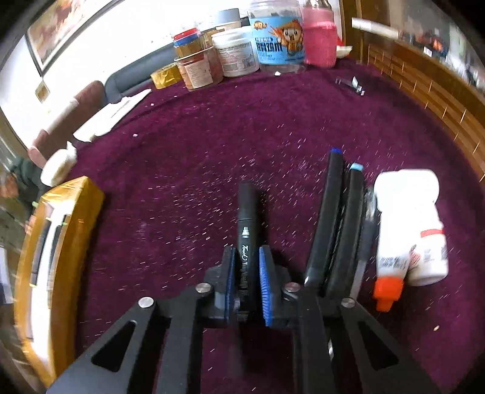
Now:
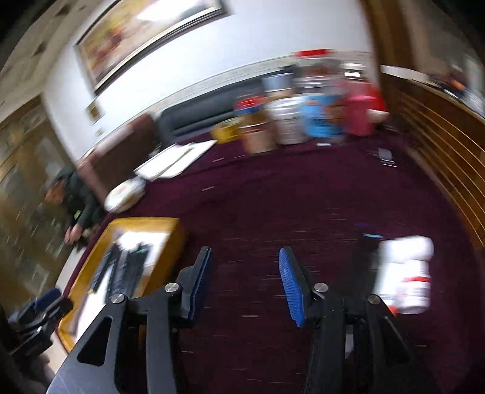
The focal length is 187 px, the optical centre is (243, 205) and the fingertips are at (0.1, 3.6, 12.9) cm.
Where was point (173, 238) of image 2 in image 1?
[83, 203]
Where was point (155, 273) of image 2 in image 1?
[64, 248]
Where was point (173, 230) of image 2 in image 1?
[81, 193]
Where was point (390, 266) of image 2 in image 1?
[387, 214]
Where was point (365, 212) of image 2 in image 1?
[337, 141]
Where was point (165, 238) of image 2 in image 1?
[74, 204]
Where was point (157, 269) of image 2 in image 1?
[66, 243]
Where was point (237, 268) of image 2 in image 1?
[157, 227]
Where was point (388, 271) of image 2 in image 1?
[384, 222]
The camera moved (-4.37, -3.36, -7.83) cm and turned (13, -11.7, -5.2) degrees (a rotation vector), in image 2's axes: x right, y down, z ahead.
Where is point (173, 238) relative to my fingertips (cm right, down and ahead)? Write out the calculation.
Match in image 1: (83, 203)
Lens distortion: too large to triangulate
Depth by eye: about 28.5 cm
Right of the camera: about -11.4 cm
Down from the camera: about 5.5 cm
From the fingertips = (right, down, depth) - fingertips = (-11.4, 5.5, 28.5) - (0.1, 3.6, 12.9) = (-11.5, 1.9, 15.6) cm
Between the fingers? no
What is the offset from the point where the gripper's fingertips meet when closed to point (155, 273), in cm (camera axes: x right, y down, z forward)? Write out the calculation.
Match in image 1: (64, 248)
Lens distortion: too large to triangulate
Depth by eye: about 23.8 cm
Right of the camera: about -13.0 cm
Down from the camera: about 10.0 cm
From the fingertips = (right, down, depth) - fingertips = (-13.0, 10.0, 23.8) - (0.1, 3.6, 12.9) = (-13.1, 6.4, 10.9) cm
Between the fingers? no
